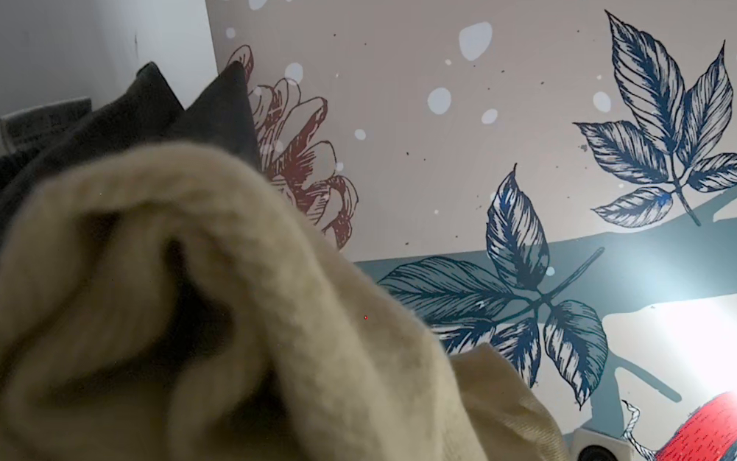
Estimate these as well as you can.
Input: What depth does the camera see pixel (431, 309) at, in centimeters?
Output: Around 55.1 cm.
Input: Let me know the depth of pixel (503, 66). Measure in centimeters.
Output: Looks like 46.3 cm.
Input: What is the depth value of pixel (664, 342), in centimeters?
Output: Around 55.5 cm.
Input: Camera distance of pixel (660, 411), in centimeters?
Output: The depth is 58.5 cm.
Input: How far does pixel (414, 130) lie from the point of view of this shot, in centimeters?
Output: 48.6 cm or so.
